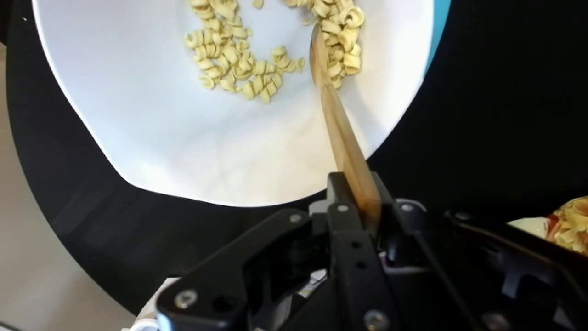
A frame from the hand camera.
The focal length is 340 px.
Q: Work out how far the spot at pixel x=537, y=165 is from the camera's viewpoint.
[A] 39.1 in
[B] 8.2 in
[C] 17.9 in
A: [C] 17.9 in
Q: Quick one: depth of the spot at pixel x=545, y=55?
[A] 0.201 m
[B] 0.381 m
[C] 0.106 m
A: [B] 0.381 m
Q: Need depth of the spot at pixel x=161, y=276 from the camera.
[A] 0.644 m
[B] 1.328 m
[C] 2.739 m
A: [A] 0.644 m
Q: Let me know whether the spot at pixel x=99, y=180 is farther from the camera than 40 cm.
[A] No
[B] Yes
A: [B] Yes
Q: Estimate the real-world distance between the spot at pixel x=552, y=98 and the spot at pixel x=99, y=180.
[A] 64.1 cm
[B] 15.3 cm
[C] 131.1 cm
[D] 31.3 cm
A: [A] 64.1 cm
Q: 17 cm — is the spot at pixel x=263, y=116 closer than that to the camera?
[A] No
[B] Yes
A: [A] No
